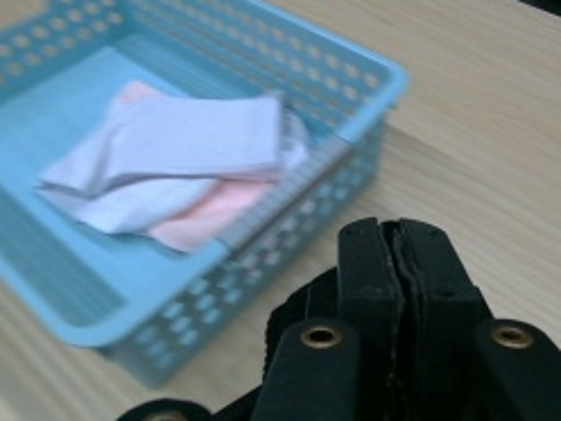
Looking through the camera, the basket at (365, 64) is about 0.282 metres away.
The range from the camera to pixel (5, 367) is 0.275 metres.
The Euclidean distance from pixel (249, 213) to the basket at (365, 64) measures 0.125 metres.
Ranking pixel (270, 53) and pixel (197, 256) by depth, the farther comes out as pixel (270, 53).
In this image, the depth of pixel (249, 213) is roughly 0.215 metres.
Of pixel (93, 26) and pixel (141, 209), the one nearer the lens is pixel (141, 209).
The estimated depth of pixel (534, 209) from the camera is 0.303 metres.
